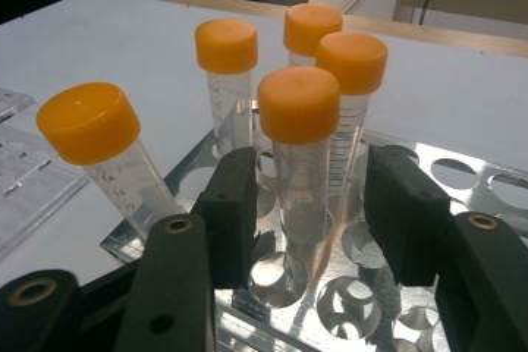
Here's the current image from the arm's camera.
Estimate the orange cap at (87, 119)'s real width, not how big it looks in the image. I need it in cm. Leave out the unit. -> 2
